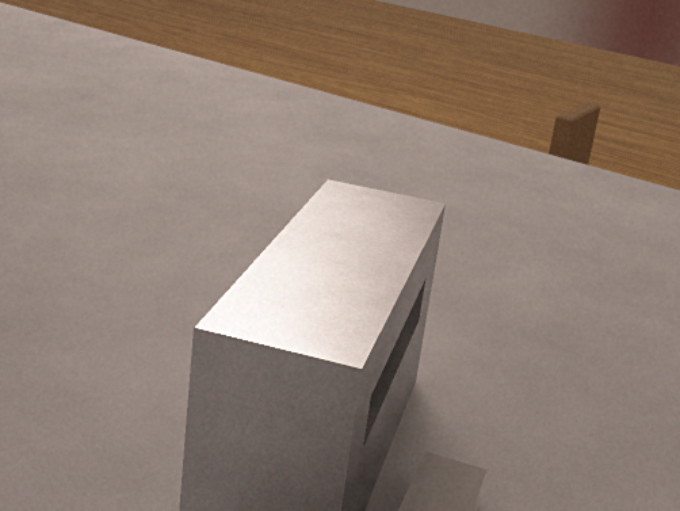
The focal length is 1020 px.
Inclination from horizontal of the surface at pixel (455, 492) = 0 degrees
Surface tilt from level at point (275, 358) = 90 degrees
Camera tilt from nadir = 66 degrees
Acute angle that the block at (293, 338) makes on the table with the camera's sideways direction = 75 degrees
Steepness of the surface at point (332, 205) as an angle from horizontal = 0 degrees
